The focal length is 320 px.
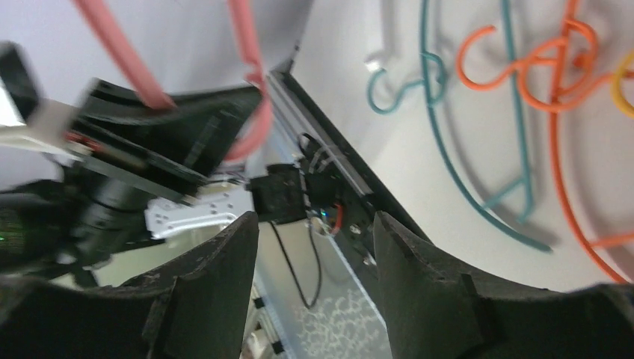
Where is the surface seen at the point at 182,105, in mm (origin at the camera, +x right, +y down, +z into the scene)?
(-98, -53, 230)

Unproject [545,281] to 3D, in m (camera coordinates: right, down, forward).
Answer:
(0.219, 0.099, 0.309)

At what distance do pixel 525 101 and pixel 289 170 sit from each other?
0.977 ft

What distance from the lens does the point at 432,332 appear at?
75 millimetres

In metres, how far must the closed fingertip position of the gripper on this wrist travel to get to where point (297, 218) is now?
0.328

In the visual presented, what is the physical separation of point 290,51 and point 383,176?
0.385 meters

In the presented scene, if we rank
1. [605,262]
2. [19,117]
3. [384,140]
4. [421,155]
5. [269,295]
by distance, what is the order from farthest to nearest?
[269,295]
[384,140]
[421,155]
[605,262]
[19,117]

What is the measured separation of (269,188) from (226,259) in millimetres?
362

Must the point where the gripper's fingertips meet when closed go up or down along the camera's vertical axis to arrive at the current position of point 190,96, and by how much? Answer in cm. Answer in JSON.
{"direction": "up", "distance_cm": 7.8}

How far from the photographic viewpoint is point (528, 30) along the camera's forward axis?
0.296 meters

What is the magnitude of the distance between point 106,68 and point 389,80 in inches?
18.40

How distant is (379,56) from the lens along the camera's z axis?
0.424 metres

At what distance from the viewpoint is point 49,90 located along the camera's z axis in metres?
0.519

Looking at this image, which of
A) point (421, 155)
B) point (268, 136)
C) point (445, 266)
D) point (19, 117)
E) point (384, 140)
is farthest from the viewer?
point (268, 136)

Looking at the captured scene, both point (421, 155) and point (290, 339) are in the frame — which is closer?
point (421, 155)

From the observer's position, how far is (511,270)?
0.335 m

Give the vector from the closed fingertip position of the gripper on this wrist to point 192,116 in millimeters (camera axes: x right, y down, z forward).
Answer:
(-91, -63, 84)

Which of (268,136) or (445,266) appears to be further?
(268,136)

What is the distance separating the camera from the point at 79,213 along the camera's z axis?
9.57 inches

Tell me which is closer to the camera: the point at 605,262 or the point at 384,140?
the point at 605,262

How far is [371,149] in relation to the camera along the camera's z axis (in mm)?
477

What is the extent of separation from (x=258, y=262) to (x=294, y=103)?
44.6cm

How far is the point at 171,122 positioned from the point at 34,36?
0.423 m

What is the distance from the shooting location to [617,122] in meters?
0.254

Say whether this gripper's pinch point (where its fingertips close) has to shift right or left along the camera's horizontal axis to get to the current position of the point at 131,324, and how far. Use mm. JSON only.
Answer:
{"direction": "left", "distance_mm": 28}

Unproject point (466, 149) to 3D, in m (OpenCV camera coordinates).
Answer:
(0.163, -0.034, 0.359)

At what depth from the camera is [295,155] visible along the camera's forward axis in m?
0.631
